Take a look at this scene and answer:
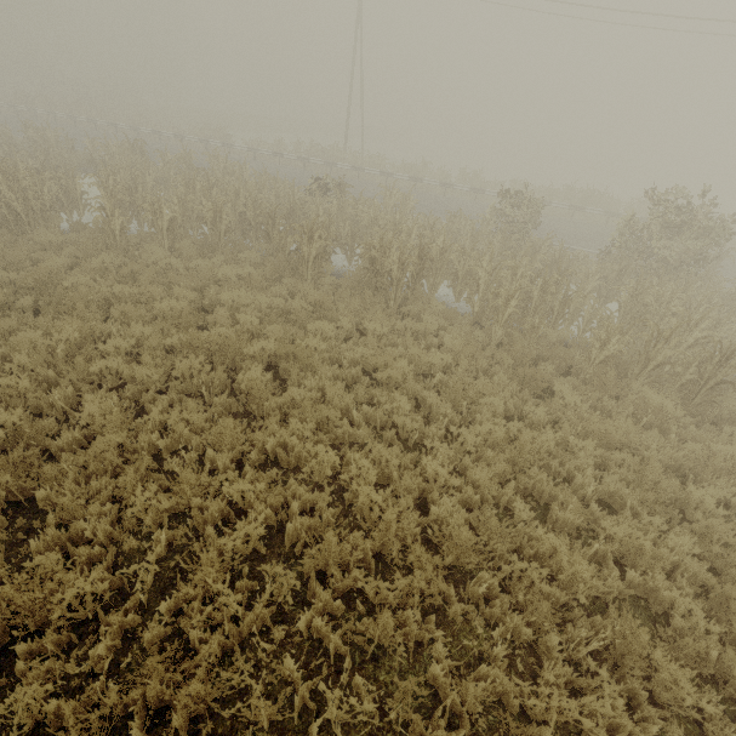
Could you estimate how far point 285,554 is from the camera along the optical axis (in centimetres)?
466

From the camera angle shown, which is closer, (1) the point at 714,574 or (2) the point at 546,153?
(1) the point at 714,574

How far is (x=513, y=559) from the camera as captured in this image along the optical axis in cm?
455

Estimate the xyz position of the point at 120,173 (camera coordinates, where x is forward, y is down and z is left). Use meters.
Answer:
(14.77, -7.55, 9.62)

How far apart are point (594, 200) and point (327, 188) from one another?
750 inches

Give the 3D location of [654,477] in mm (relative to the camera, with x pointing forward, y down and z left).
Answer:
(5783, 1587, -4175)

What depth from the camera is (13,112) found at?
33.6 m

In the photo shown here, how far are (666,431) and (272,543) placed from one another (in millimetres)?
7395

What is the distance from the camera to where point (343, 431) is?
20.3ft

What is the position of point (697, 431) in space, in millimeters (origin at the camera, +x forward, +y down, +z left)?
(7311, 1154, -6079)

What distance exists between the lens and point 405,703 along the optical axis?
12.0 feet

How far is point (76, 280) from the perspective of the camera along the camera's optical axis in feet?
28.3

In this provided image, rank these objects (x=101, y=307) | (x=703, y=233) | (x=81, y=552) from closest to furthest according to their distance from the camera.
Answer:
(x=81, y=552)
(x=101, y=307)
(x=703, y=233)

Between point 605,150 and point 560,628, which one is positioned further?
point 605,150

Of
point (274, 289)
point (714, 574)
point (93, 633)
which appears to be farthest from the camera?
point (274, 289)

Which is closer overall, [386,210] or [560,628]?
[560,628]

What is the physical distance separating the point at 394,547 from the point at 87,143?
2452cm

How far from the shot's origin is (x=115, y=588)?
13.5ft

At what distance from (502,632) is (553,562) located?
112 cm

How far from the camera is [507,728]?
143 inches
